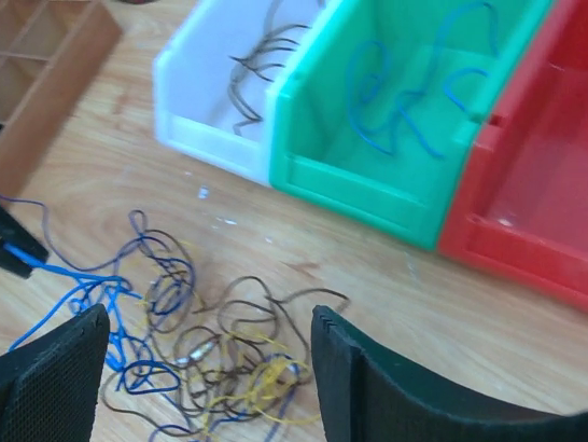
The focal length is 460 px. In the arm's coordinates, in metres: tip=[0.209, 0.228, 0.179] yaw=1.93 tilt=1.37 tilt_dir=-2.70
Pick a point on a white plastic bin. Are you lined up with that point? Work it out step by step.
White plastic bin: pixel (219, 35)
Spot straight below the gripper: (319, 406)
Offset right in the picture ≈ -0.046 m
Offset up in the picture ≈ 0.293 m
Picture right, in the arm's axes = (cos(yaw), sin(yaw)) = (cos(1.93), sin(1.93)) = (-0.352, 0.936)
Picture up, in the arm's axes = (-sin(yaw), cos(yaw)) = (-0.936, -0.352)
Move = offset right · picture right + offset up · picture up = -0.046 · (-0.352, 0.936) + 0.293 · (-0.936, -0.352) = (-0.258, -0.146) m
New position = tip + move = (0.209, 0.228) + (-0.258, -0.146) = (-0.049, 0.082) m
Length of the move = √((-0.258)² + (-0.146)²) = 0.296 m
Lined up (within 0.02 m)? 0.296 ≥ 0.02, so no
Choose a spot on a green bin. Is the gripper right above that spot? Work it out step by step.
Green bin: pixel (406, 59)
Spot straight below the gripper: (319, 406)
Offset right in the picture ≈ 0.095 m
Offset up in the picture ≈ 0.255 m
Picture right, in the arm's axes = (cos(yaw), sin(yaw)) = (cos(1.93), sin(1.93)) = (-0.352, 0.936)
Picture up, in the arm's axes = (-sin(yaw), cos(yaw)) = (-0.936, -0.352)
Move = offset right · picture right + offset up · picture up = 0.095 · (-0.352, 0.936) + 0.255 · (-0.936, -0.352) = (-0.272, -0.001) m
New position = tip + move = (0.209, 0.228) + (-0.272, -0.001) = (-0.063, 0.227) m
Length of the move = √((-0.272)² + (-0.001)²) = 0.272 m
Lined up (within 0.02 m)? 0.272 ≥ 0.02, so no
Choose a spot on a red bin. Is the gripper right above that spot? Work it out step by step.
Red bin: pixel (568, 218)
Spot straight below the gripper: (319, 406)
Offset right in the picture ≈ 0.159 m
Offset up in the picture ≈ 0.097 m
Picture right, in the arm's axes = (cos(yaw), sin(yaw)) = (cos(1.93), sin(1.93)) = (-0.352, 0.936)
Picture up, in the arm's axes = (-sin(yaw), cos(yaw)) = (-0.936, -0.352)
Move = offset right · picture right + offset up · picture up = 0.159 · (-0.352, 0.936) + 0.097 · (-0.936, -0.352) = (-0.147, 0.115) m
New position = tip + move = (0.209, 0.228) + (-0.147, 0.115) = (0.062, 0.343) m
Length of the move = √((-0.147)² + 0.115²) = 0.187 m
Lined up (within 0.02 m)? 0.187 ≥ 0.02, so no
